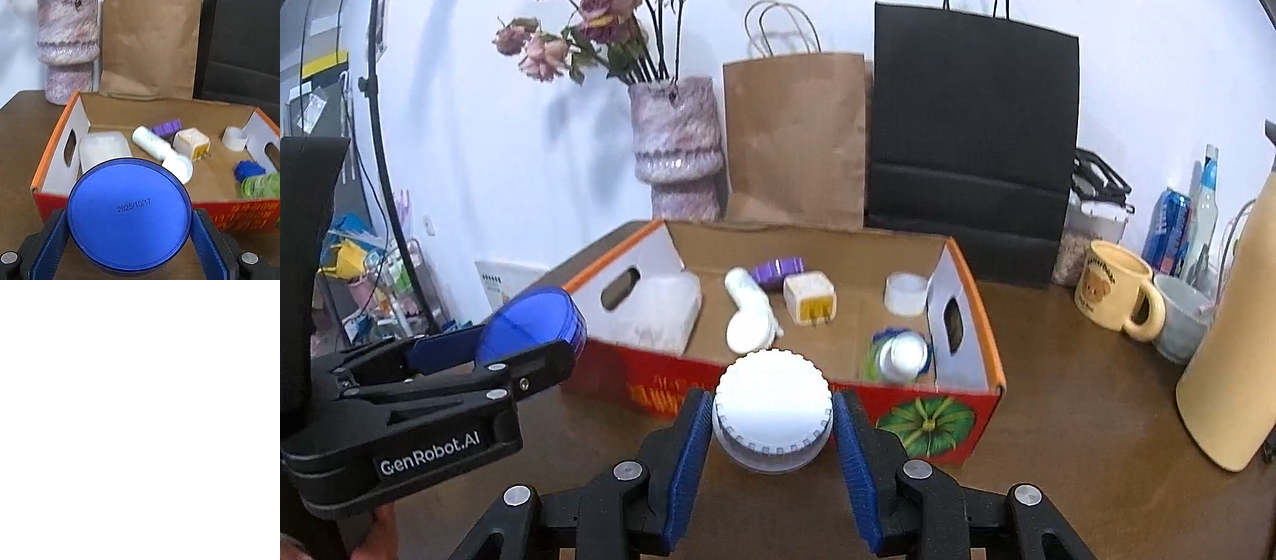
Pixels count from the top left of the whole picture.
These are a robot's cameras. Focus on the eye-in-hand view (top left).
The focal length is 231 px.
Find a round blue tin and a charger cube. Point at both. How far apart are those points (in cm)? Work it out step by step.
Round blue tin: pixel (129, 212), depth ≈ 11.6 cm
Charger cube: pixel (191, 142), depth ≈ 33.0 cm
Gap across the image ≈ 10.0 cm
Depth gap = 33.0 − 11.6 = 21.4 cm
Straight-line distance = √(gap across the image² + depth gap²) = √(10.0² + 21.4²) = 23.6 cm
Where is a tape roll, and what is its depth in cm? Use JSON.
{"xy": [234, 139], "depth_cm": 37.0}
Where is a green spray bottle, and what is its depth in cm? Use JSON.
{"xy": [277, 184], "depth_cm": 21.6}
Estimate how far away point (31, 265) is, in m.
0.069
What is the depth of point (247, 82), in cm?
42.2
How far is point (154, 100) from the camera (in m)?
0.375
